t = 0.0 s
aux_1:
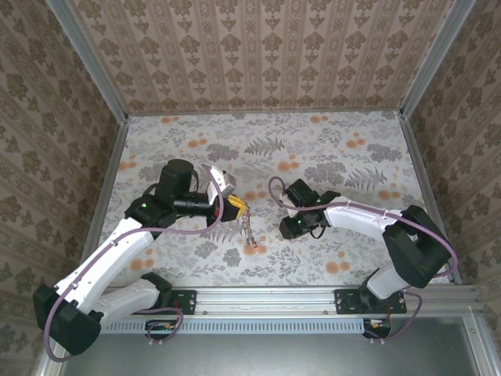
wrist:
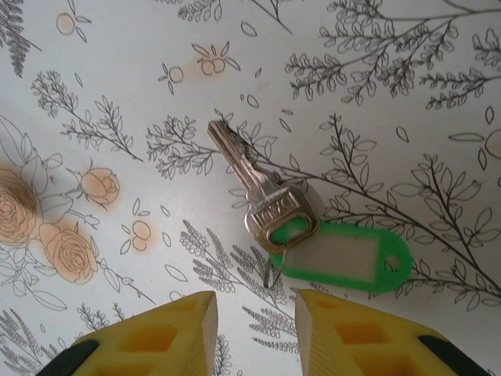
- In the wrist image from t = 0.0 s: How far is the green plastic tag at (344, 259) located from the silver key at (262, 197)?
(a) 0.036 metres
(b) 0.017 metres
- (a)
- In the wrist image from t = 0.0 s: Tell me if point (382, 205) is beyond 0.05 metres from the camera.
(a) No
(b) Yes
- (b)
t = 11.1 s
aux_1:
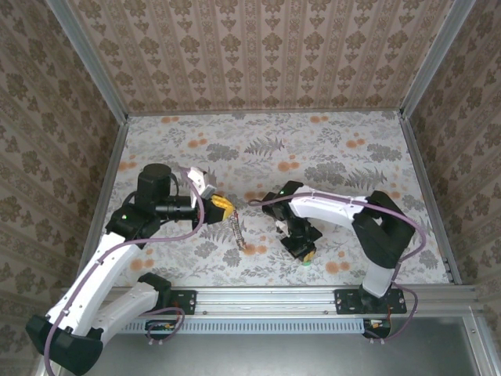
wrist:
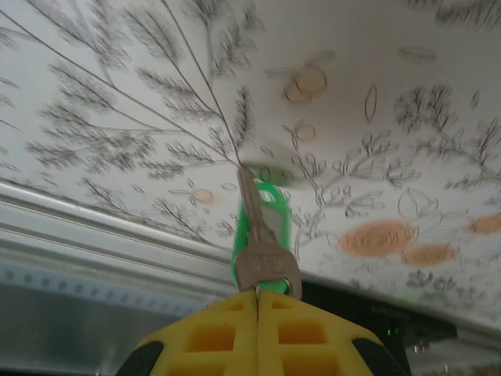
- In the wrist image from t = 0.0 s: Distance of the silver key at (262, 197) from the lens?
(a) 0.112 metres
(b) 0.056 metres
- (a)
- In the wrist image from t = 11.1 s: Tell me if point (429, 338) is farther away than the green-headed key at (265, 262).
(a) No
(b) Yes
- (b)
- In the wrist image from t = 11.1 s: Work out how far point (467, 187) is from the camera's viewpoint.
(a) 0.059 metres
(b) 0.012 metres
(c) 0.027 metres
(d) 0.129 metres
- (d)
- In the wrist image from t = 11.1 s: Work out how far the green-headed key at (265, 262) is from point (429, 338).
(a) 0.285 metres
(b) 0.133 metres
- (a)
